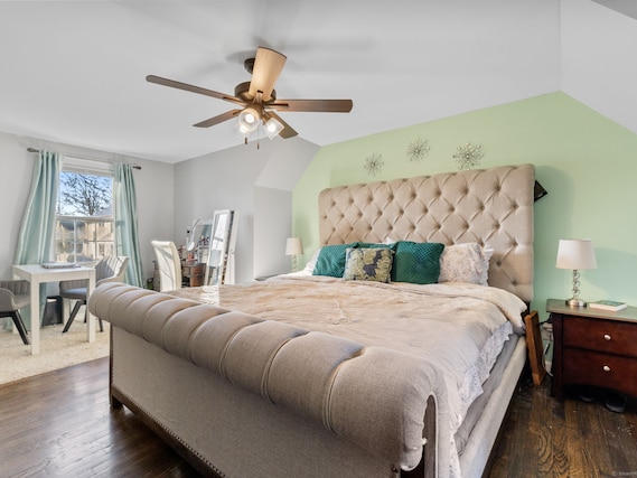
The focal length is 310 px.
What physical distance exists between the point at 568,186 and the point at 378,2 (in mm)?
2107

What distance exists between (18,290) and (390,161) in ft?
14.6

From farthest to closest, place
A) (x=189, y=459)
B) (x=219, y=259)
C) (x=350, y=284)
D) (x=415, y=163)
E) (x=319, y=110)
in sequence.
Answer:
(x=219, y=259), (x=415, y=163), (x=350, y=284), (x=319, y=110), (x=189, y=459)

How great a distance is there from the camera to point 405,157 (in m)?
3.39

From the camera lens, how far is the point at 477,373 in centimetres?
134

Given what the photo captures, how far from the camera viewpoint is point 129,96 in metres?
2.75

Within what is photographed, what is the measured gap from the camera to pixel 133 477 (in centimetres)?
143

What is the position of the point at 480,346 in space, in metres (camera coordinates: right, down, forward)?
(0.71, 0.47, 1.39)

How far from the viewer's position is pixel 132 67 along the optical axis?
2.28 m

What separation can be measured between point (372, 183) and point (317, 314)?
7.32ft

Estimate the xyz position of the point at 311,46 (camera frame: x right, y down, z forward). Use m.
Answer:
(-0.04, -1.20, 1.95)

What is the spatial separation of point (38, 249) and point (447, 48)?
4864 mm

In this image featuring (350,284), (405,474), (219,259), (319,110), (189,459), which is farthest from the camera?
(219,259)

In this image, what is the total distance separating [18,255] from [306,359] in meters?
4.54

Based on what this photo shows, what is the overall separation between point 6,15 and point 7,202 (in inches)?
115

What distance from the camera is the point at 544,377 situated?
2.50m

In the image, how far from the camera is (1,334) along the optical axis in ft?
11.5

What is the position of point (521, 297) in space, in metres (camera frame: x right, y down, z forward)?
(1.64, 0.47, 2.57)

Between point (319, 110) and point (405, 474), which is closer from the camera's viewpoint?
point (405, 474)

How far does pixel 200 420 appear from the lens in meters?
1.36

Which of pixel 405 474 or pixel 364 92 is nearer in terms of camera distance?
pixel 405 474

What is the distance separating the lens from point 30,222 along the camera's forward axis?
3836 millimetres

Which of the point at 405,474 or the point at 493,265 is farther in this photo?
the point at 493,265
